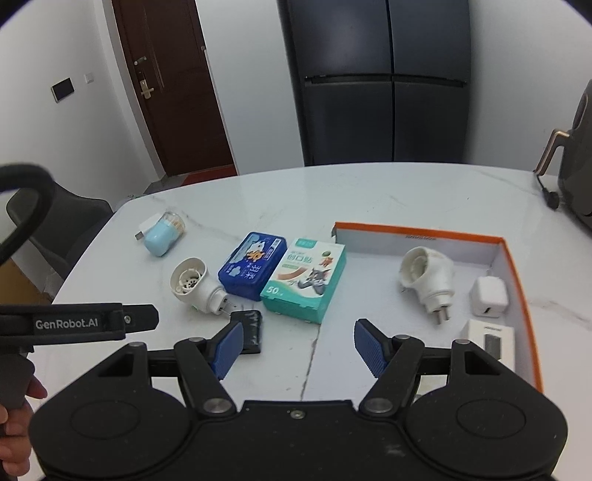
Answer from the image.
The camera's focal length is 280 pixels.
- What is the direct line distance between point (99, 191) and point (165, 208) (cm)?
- approx. 161.3 cm
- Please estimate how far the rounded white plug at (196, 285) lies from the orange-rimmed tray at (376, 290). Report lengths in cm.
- approx. 21.1 cm
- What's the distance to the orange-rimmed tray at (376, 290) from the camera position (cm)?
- approx. 32.2 cm
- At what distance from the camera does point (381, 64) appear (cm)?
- approx. 96.0 cm
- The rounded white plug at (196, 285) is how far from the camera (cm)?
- approx. 30.0 cm
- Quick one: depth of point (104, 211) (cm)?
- approx. 117.3 cm
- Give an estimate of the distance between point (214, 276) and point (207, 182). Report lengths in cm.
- approx. 30.7 cm
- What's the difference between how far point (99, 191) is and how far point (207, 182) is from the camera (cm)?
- approx. 100.5 cm
